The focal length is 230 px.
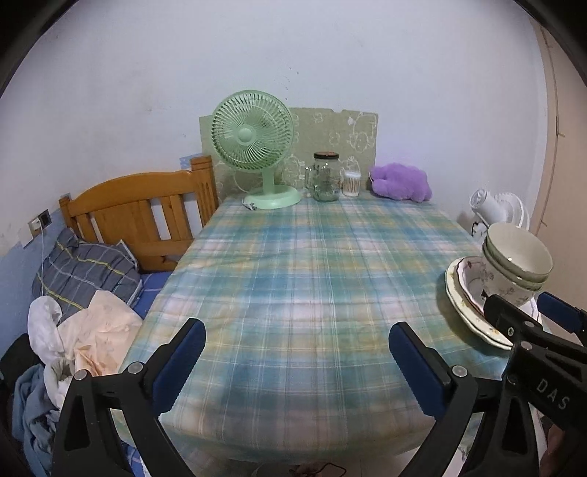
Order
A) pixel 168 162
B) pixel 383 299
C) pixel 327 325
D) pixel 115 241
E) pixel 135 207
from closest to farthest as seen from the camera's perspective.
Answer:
pixel 327 325, pixel 383 299, pixel 168 162, pixel 135 207, pixel 115 241

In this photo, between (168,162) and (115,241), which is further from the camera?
(115,241)

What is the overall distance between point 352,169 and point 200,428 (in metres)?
0.777

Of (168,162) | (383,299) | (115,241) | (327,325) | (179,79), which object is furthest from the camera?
(115,241)

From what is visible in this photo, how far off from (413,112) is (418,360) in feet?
2.672

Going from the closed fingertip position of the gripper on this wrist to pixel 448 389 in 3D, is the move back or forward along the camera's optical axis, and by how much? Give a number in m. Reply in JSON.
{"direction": "back", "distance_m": 0.076}

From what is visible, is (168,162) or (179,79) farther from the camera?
(168,162)

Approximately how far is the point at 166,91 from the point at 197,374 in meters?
0.832

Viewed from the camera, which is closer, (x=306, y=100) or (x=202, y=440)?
(x=202, y=440)

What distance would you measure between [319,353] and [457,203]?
2.951ft

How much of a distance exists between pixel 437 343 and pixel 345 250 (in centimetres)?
24.0

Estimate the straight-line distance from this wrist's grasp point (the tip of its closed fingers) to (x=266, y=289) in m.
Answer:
0.213

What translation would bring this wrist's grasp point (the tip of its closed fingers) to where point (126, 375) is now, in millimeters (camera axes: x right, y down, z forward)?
(-61, 9, -75)

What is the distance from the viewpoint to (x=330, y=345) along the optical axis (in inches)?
9.97

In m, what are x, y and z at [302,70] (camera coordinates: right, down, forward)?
(0.020, -0.572, 0.524)

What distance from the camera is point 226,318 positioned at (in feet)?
0.952

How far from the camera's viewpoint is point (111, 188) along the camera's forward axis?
67.5 centimetres

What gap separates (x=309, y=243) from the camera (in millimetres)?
449

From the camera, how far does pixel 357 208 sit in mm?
599

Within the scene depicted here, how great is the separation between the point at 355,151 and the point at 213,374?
0.726m

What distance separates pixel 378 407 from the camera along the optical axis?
182 mm

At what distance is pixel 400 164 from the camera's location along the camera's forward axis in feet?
2.145

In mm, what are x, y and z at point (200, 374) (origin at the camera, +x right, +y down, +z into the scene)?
(-110, 135, 217)

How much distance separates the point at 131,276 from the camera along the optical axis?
0.722 metres

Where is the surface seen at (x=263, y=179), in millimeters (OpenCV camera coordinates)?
(-92, -221, 623)

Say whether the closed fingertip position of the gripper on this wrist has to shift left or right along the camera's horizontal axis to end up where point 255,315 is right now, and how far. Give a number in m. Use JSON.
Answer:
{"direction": "left", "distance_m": 0.054}

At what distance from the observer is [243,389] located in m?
0.206
